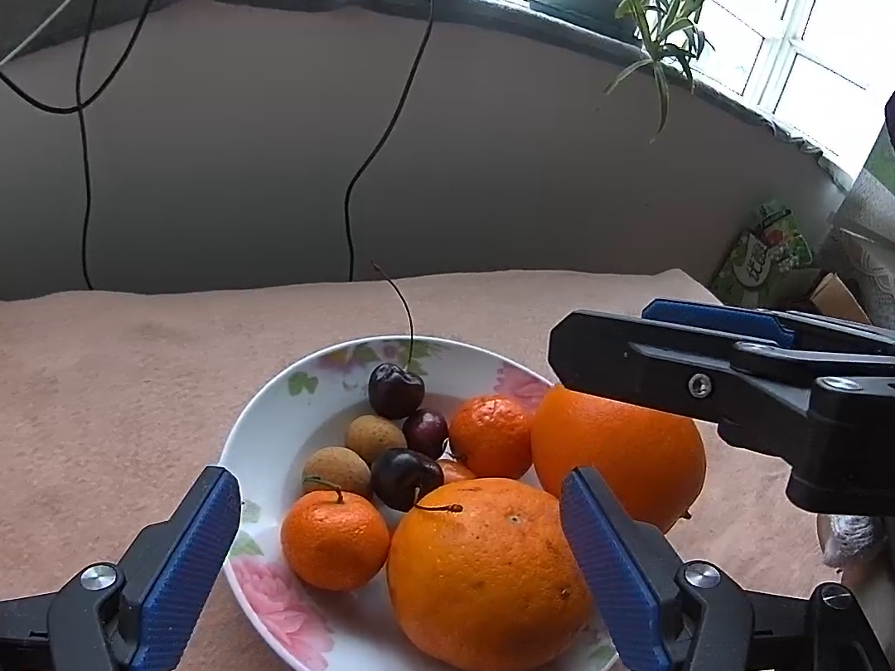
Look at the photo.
Q: Which object has the smaller footprint in reality, the dark cherry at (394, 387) or the tiny orange fruit at (334, 533)?
A: the dark cherry
Q: depth check: moving the white flowered plate at (343, 641) to the dark cherry, does it go closer to the camera or farther from it?
A: farther
Q: In the frame, which way do you look from the dark cherry to find the tiny orange fruit at (334, 533): down or up?
A: down
Q: From the white flowered plate at (343, 641), in which camera directions and by how much does the tiny orange fruit at (334, 533) lie? Left/right, up/down, forward/back please. Report lengths in cm.
A: left 0.2 centimetres, up 3.8 centimetres, forward 0.6 centimetres
